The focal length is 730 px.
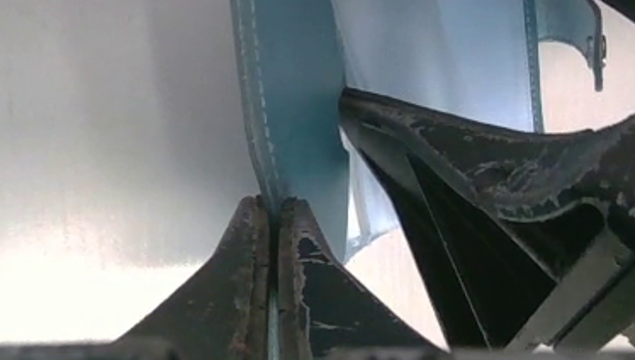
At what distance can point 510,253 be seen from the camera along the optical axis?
0.522 feet

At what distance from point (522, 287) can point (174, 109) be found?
0.095m

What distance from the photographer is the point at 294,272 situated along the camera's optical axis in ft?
0.339

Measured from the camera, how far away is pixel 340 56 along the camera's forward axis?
0.184 meters

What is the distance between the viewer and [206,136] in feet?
0.637

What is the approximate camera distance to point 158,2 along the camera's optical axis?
179 millimetres

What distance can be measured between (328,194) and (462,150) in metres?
0.037

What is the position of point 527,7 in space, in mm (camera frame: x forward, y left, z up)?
(239, -69, 57)

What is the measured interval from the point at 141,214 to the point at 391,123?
0.069m

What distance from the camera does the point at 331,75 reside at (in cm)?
17.7

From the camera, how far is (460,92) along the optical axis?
22.4 cm

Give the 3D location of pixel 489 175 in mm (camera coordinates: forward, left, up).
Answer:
(138, -32, 1)

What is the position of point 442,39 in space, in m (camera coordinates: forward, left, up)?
(0.216, -0.037, 0.042)

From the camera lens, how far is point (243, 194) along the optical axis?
204mm

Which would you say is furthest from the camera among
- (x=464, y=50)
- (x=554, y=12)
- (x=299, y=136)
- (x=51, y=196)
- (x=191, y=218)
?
(x=554, y=12)

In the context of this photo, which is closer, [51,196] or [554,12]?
[51,196]

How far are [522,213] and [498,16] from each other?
123 millimetres

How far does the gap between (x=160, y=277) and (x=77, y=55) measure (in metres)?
0.063

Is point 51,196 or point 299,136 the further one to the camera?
point 51,196

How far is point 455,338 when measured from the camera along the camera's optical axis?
17.8cm

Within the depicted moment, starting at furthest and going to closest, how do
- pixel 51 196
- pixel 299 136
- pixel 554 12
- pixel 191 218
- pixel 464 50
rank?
pixel 554 12
pixel 464 50
pixel 191 218
pixel 51 196
pixel 299 136

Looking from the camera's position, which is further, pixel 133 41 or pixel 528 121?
pixel 528 121

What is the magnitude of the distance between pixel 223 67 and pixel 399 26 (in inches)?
2.02
